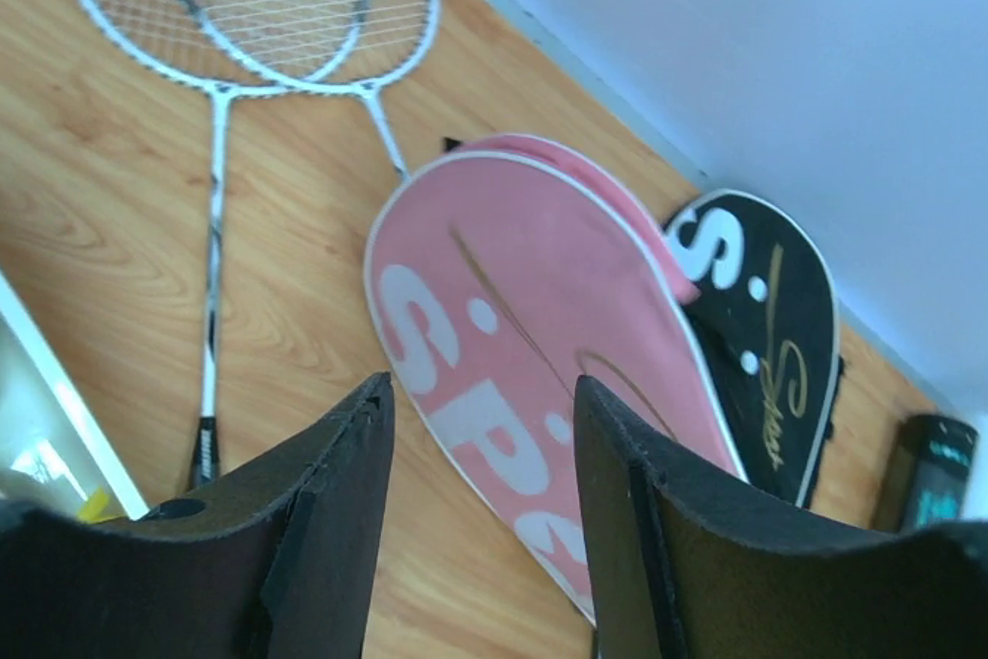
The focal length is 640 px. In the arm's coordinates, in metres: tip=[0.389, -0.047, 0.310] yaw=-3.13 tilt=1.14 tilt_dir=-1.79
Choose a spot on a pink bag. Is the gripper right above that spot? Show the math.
Pink bag: at (532, 322)
Spot straight below the gripper: (277, 416)
Gap right in the image ≈ 0.091 m
Gap up in the image ≈ 0.044 m
Image right, in the arm's axes = (cos(yaw), sin(yaw)) = (cos(-3.13), sin(-3.13)) = (-1.000, -0.012)
Image up, in the arm's axes = (-sin(yaw), cos(yaw)) = (0.012, -1.000)
Move = gap right * image right + gap up * image up = 0.091 * (-1.000, -0.012) + 0.044 * (0.012, -1.000) = (-0.090, -0.045) m
Target = tip + move = (0.389, -0.047) + (-0.090, -0.045) = (0.299, -0.092) m
Length of the move = sqrt((-0.090)^2 + (-0.045)^2) = 0.101 m
Lined up (within 0.02 m)? 0.101 >= 0.02, so no
